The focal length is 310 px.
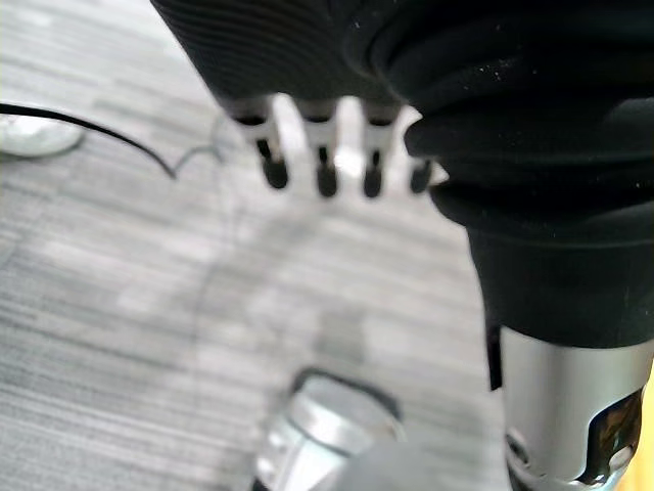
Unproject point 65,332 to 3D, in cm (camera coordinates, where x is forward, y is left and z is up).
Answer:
(43.5, 38.4, -10.6)

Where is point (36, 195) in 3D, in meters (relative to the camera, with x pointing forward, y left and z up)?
(0.492, 0.484, 0.100)

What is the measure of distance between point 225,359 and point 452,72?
1.550 feet

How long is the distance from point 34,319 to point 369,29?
0.578 m

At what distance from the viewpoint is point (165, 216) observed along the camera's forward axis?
52.4cm

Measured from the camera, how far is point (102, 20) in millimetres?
656

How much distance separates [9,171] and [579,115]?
734mm

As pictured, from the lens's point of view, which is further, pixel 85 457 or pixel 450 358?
pixel 450 358

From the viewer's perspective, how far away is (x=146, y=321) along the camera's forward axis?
46.1 cm

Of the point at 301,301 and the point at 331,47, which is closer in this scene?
the point at 331,47

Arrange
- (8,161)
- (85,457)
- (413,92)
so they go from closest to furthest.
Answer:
(413,92)
(85,457)
(8,161)

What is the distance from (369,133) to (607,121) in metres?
0.120

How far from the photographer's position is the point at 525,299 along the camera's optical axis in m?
0.114

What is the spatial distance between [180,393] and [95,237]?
0.280m

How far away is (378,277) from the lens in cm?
55.4

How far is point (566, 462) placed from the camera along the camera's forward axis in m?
0.134

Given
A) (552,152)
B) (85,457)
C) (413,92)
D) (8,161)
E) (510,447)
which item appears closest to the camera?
(552,152)

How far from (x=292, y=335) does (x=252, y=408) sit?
11.5 cm

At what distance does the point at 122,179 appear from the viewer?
0.531 metres

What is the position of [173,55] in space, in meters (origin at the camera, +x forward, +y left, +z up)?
(0.658, 0.352, 0.432)

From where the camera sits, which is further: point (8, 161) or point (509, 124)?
point (8, 161)

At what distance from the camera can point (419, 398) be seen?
485mm

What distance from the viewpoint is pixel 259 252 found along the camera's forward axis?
533 mm
